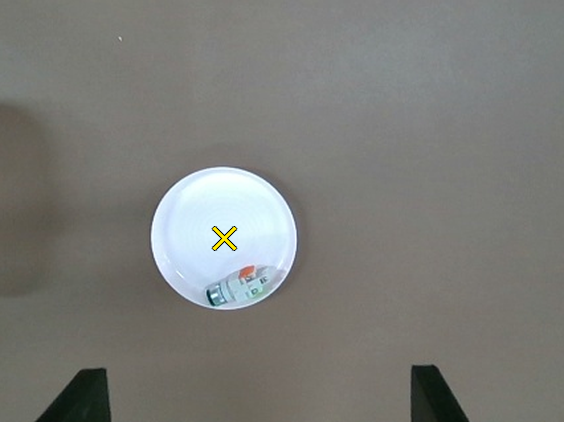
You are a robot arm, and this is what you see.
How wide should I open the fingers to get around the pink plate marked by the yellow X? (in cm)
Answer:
Approx. 18.5 cm.
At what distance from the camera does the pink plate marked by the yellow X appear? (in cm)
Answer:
Approx. 65.9 cm.
